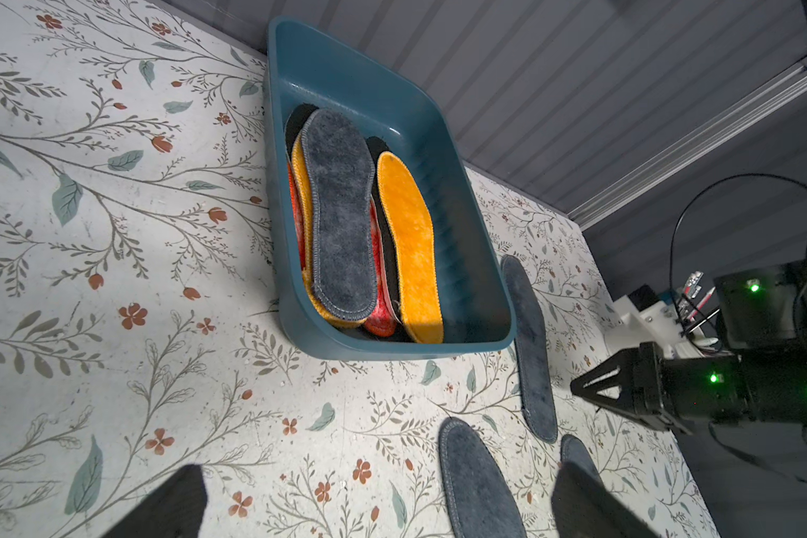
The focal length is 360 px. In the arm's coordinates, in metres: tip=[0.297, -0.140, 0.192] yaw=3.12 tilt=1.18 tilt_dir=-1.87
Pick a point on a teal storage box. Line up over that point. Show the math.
Teal storage box: at (473, 248)
Going straight down, the gripper lands at: (220, 522)
Gap right in the image: about 0.204 m
Gap up in the image: about 0.249 m
Image right, in the arm's axes = (cos(yaw), sin(yaw)) = (cos(3.12), sin(3.12)) = (-1.000, 0.022)
Image up, in the arm's axes = (-sin(yaw), cos(yaw)) = (-0.022, -1.000)
Move = gap right * image right + gap up * image up = 0.204 * (-1.000, 0.022) + 0.249 * (-0.022, -1.000) = (-0.209, -0.245) m
New position = tip + move = (0.297, -0.140) + (-0.209, -0.245) = (0.088, -0.385) m
Distance to move = sqrt((-0.209)^2 + (-0.245)^2) = 0.322 m
Lined up already (within 0.02 m)? 0.322 >= 0.02, so no
